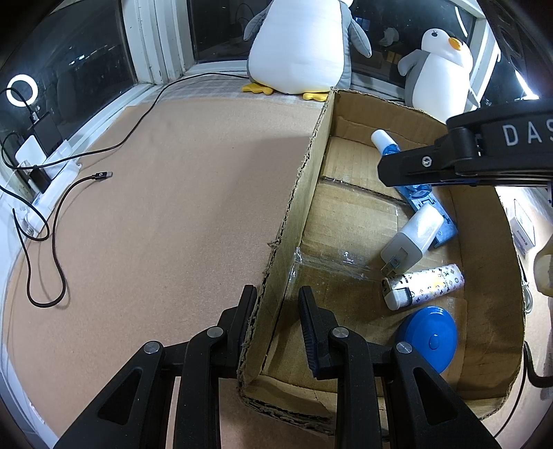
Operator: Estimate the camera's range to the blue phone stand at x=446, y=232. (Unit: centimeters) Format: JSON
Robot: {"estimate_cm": 15}
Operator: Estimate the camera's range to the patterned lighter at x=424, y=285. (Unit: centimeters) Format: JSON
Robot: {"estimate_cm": 12}
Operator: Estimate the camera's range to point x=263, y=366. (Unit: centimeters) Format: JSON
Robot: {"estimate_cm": 11}
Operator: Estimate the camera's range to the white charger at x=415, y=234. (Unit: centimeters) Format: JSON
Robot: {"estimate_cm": 12}
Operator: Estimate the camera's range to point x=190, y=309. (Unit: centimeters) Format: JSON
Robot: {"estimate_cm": 13}
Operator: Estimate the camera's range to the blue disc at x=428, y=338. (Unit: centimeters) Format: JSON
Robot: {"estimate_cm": 10}
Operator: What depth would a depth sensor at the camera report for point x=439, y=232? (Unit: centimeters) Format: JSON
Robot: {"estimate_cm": 15}
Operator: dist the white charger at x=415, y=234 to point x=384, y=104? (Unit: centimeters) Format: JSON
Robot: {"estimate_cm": 15}
